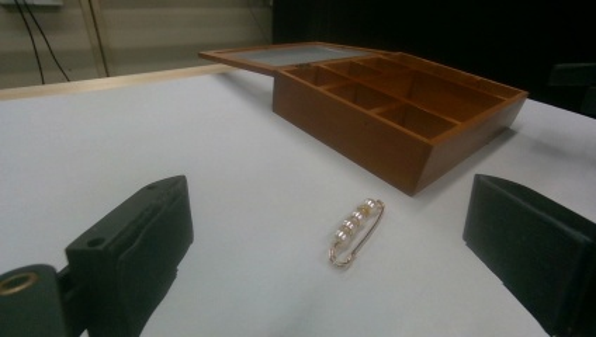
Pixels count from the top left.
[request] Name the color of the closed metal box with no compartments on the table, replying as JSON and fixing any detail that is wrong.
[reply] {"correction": "the box is open, looks wooden and has compartments", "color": "reddish brown"}
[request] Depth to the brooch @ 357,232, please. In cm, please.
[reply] About 21.9 cm.
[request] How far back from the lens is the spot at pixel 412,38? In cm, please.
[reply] About 95.2 cm.
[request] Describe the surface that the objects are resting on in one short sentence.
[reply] The objects are resting on a plain white tabletop.
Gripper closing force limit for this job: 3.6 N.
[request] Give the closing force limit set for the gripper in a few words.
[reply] 3.6 N
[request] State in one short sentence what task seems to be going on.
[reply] The gripper seems to be about to pick up the pin with pearl-like beads, perhaps to put it in the compartmented box.
